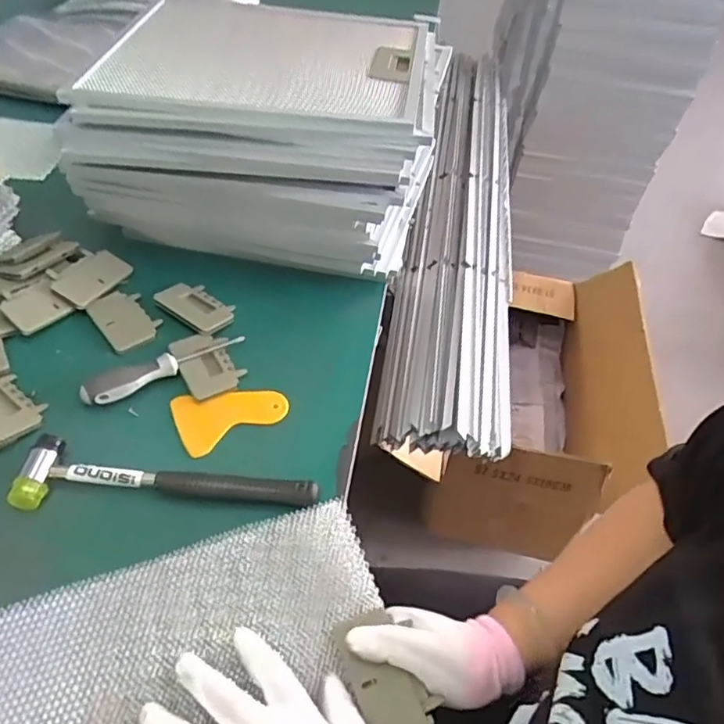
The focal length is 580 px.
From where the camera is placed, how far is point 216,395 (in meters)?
0.548

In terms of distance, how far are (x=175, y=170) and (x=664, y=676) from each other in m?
0.548

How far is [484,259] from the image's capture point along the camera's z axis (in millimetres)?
946

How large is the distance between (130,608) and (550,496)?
2.152ft

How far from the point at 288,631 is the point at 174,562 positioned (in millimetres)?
103

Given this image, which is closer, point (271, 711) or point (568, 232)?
point (271, 711)

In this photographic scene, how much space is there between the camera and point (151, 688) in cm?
38.8

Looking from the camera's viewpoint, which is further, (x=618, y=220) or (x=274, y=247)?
(x=618, y=220)

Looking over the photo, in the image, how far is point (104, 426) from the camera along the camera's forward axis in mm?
522

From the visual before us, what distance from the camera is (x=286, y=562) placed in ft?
1.469

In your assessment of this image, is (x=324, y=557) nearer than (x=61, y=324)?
Yes

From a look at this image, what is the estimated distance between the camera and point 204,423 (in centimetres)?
52.9

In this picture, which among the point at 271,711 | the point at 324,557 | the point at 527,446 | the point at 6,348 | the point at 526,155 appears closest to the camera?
the point at 271,711

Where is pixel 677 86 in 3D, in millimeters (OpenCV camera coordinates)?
(700, -611, 1275)

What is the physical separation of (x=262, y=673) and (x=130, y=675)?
0.094 metres

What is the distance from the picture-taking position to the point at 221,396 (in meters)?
0.546

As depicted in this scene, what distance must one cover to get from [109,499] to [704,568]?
0.438 metres

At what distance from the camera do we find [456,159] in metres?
1.099

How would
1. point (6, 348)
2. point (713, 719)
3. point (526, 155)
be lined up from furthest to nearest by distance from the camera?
point (526, 155) → point (6, 348) → point (713, 719)

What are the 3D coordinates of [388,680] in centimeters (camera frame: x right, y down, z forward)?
(1.9, 22.1, 39.9)

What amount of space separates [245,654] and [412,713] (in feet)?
0.394

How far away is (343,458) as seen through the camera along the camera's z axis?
20.14 inches

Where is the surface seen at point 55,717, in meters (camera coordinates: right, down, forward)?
(-0.200, 0.232, 0.375)
